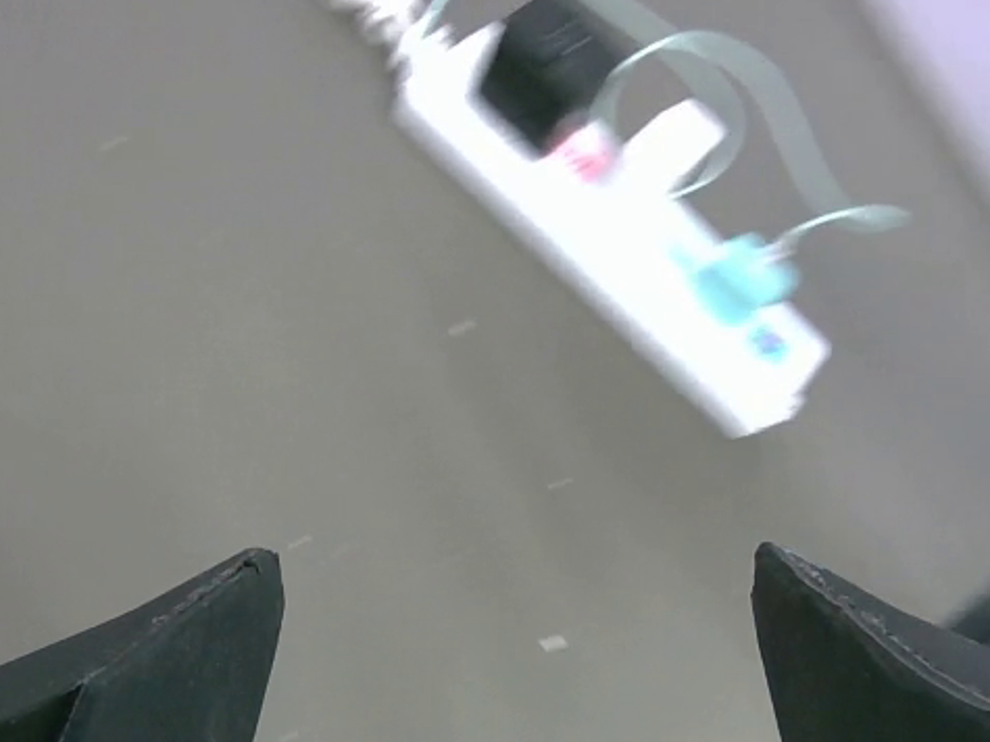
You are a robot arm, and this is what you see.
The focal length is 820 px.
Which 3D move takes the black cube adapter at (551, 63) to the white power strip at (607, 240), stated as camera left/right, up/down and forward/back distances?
right 4 centimeters, down 8 centimeters, forward 5 centimeters
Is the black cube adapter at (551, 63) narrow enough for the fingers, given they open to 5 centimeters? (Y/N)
N
